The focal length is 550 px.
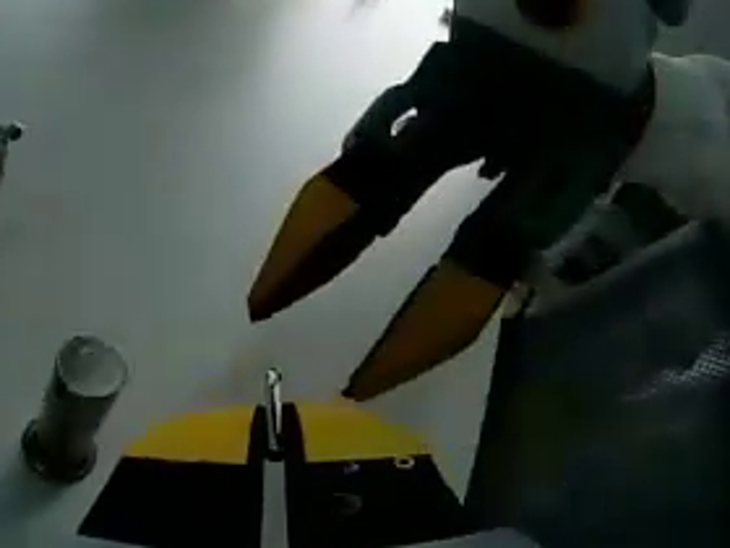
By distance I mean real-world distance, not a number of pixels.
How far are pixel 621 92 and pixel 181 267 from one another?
0.682 feet

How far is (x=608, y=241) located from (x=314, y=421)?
1584mm

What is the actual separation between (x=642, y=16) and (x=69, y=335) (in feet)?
0.796

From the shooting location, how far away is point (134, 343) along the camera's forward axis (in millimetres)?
216

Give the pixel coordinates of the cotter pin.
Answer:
(277, 400)

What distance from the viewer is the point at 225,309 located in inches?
10.12

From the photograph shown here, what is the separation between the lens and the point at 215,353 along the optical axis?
23.7 centimetres

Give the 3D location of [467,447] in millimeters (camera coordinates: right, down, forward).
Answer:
(57, 94, 285)

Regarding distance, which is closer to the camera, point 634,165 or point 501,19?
point 501,19

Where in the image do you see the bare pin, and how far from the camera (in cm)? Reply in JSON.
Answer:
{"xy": [76, 411], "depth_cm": 13.1}

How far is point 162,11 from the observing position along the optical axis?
1.415 ft

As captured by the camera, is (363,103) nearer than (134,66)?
No

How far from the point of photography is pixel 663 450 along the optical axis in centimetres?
24.6

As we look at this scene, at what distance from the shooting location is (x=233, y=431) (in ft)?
0.342

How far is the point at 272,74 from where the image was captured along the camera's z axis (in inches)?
17.98

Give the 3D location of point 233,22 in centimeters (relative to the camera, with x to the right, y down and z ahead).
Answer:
(-12.8, -25.0, 49.7)

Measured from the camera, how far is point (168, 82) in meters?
0.358

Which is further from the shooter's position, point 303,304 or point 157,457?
point 303,304

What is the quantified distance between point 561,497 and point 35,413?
24.7cm
